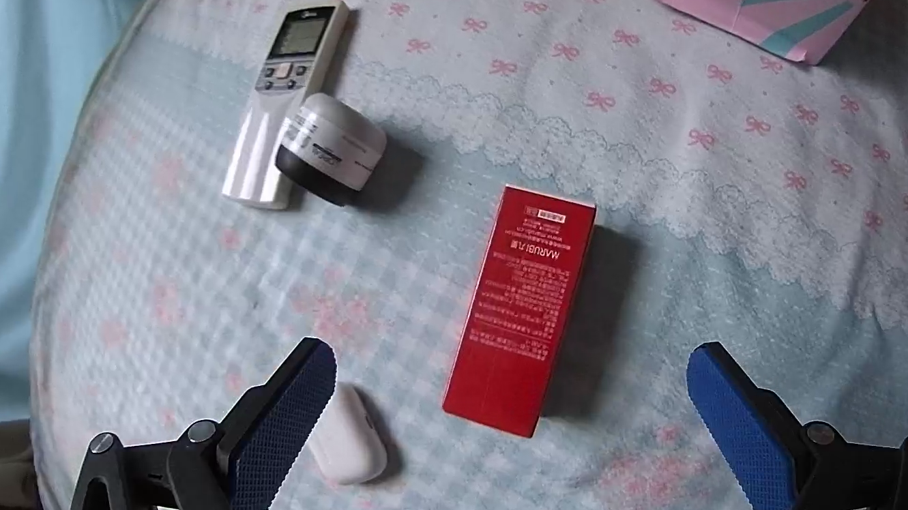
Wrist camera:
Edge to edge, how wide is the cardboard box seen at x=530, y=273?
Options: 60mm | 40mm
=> 40mm
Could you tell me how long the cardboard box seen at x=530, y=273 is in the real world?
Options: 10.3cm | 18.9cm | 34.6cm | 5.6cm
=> 10.3cm
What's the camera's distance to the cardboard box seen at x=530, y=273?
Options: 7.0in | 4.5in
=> 7.0in
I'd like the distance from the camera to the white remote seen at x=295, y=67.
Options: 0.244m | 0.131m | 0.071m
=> 0.244m
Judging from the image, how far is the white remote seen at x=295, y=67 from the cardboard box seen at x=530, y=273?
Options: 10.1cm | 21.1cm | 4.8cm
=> 21.1cm
